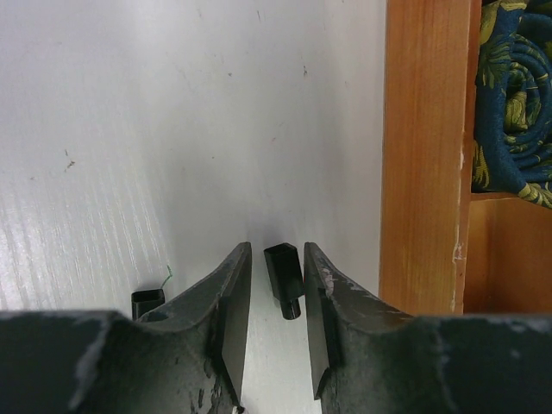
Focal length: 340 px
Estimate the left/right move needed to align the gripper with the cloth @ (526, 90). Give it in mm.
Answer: 120mm to the right
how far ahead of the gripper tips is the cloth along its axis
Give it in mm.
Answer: 62mm
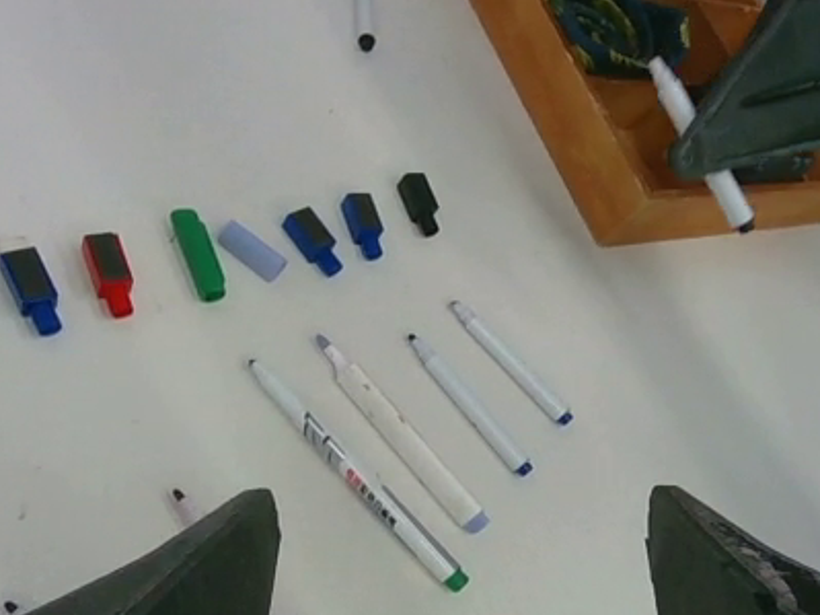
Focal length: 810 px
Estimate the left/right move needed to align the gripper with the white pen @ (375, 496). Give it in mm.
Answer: 38mm to the left
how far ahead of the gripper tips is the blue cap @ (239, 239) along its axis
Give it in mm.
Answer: 202mm
